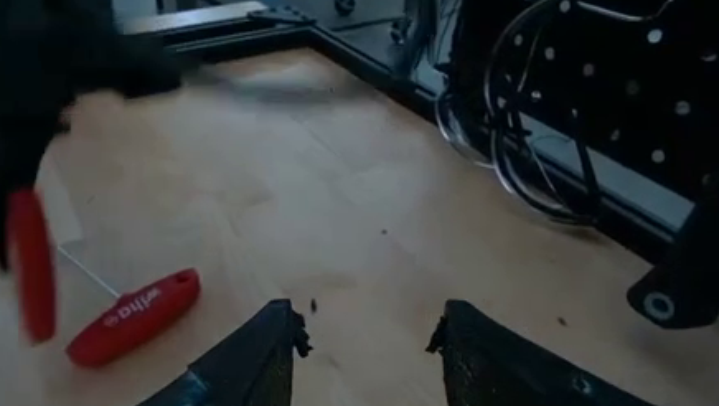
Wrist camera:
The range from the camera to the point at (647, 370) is 11.0 inches.
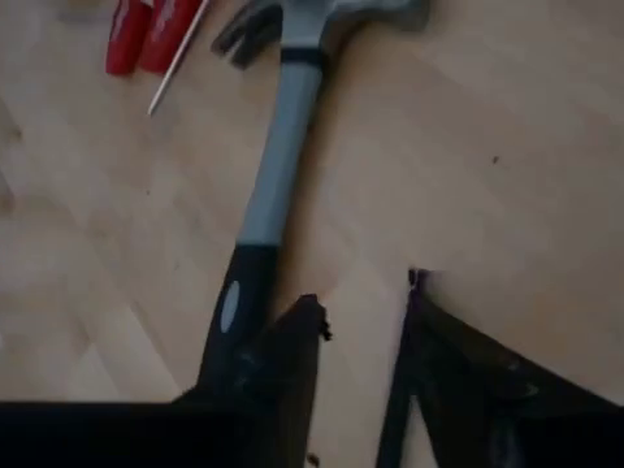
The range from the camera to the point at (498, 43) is 6.7 inches.
